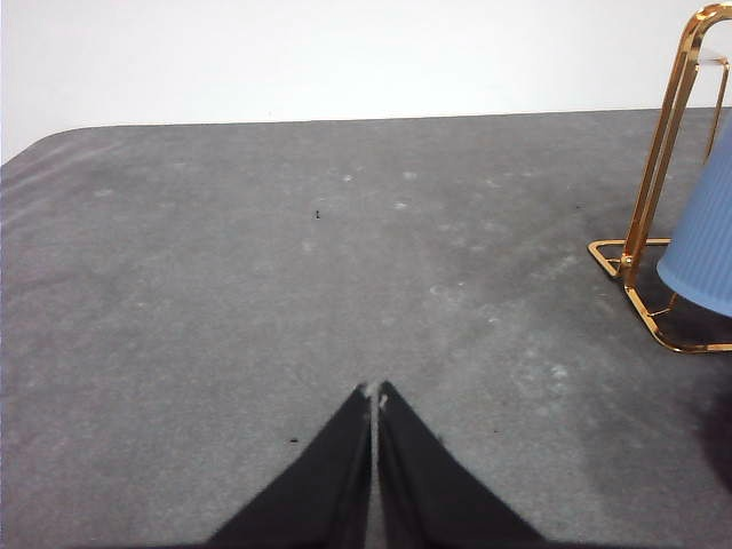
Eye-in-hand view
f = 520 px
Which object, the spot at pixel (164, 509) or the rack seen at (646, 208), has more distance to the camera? The rack seen at (646, 208)
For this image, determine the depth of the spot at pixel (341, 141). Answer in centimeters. Approximately 63.6 cm
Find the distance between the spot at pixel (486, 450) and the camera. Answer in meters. Approximately 0.253 m
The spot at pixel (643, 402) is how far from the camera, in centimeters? Approximately 27.9 cm
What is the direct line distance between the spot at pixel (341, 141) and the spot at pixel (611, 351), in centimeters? Approximately 42.8 cm
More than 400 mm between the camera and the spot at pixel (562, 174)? Yes
